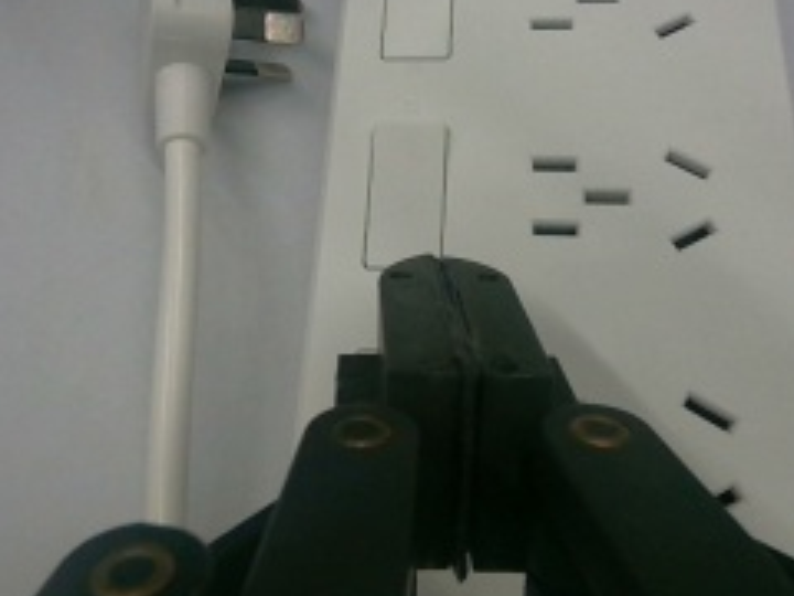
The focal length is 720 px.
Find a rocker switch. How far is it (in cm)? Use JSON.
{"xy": [405, 197], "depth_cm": 12.9}
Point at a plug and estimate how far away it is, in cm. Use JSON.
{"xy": [193, 1], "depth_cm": 14.0}
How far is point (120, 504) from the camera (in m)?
0.141
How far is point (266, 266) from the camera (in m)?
0.155
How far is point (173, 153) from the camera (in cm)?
14.0
